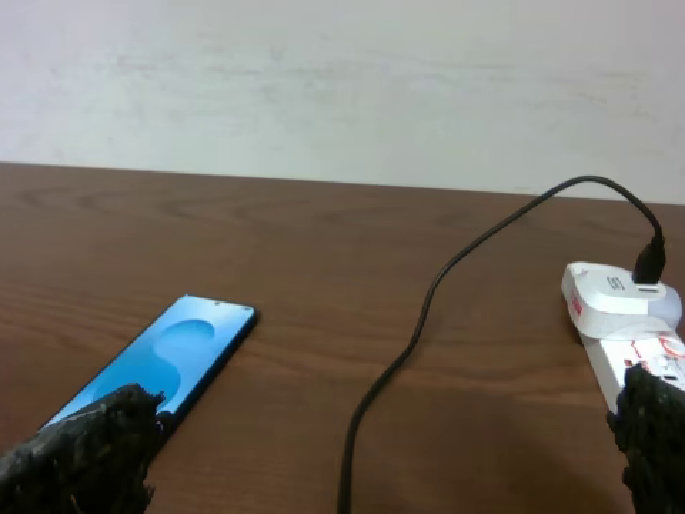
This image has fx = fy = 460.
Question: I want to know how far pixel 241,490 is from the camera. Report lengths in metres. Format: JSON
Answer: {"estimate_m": 0.256}

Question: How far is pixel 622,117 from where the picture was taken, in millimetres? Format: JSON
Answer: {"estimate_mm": 510}

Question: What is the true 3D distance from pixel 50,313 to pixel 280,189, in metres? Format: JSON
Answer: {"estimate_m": 0.296}

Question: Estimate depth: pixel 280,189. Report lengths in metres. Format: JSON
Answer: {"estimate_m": 0.608}

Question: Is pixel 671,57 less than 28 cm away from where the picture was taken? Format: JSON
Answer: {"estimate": false}

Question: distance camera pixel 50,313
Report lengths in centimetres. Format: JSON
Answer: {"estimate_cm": 40.2}

